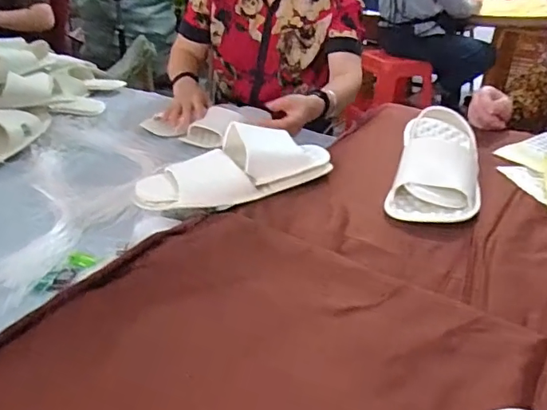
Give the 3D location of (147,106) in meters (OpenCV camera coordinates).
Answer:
(-0.334, -0.261, 1.312)

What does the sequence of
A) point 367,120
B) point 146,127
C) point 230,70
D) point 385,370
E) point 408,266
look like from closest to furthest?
1. point 385,370
2. point 408,266
3. point 367,120
4. point 146,127
5. point 230,70

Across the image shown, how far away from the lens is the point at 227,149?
0.683 metres

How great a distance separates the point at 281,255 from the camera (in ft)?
1.703

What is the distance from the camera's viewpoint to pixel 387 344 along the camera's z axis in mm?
415

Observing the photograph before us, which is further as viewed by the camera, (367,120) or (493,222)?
(367,120)

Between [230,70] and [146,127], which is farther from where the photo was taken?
[230,70]

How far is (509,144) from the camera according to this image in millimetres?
814

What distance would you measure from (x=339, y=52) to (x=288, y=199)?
1.980 ft

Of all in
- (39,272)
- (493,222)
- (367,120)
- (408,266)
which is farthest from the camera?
(367,120)

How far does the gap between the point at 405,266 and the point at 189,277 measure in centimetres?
22.3

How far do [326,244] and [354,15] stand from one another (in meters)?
0.749

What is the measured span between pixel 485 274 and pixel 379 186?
0.203m

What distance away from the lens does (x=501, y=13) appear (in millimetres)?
2569

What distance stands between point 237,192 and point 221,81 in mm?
726

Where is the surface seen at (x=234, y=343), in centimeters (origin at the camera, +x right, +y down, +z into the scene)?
(-3.2, 11.4, 40.8)

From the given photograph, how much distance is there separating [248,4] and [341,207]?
2.362 feet

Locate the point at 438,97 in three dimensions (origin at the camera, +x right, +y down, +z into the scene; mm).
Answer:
(893, -579, 2676)

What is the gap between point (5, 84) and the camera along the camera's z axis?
3.469 ft

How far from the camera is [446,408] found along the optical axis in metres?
0.373

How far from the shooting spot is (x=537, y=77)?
1.033 meters

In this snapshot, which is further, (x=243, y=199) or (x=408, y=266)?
(x=243, y=199)

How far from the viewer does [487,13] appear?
8.509 ft
